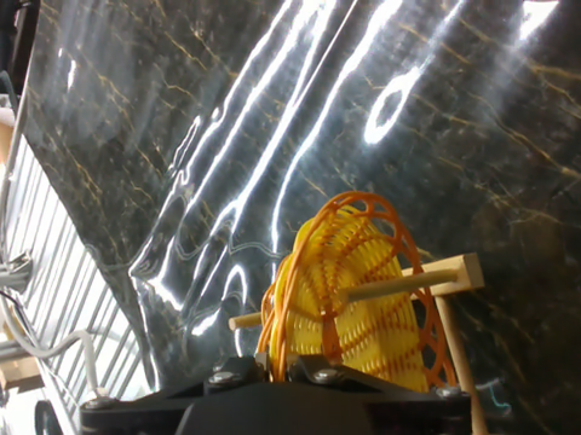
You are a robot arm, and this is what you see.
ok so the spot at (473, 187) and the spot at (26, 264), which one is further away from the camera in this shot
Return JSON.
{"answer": "spot at (26, 264)"}

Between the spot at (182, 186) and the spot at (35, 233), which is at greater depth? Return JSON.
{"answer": "spot at (35, 233)"}

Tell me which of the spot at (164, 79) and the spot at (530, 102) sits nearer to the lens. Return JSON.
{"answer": "spot at (530, 102)"}

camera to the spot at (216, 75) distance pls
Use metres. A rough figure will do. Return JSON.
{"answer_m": 0.56}

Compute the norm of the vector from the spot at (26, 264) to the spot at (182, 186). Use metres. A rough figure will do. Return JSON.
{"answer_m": 0.54}

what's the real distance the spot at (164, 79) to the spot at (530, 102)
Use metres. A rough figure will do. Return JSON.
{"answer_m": 0.43}

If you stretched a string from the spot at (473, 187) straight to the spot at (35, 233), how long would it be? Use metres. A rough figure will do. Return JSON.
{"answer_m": 0.83}

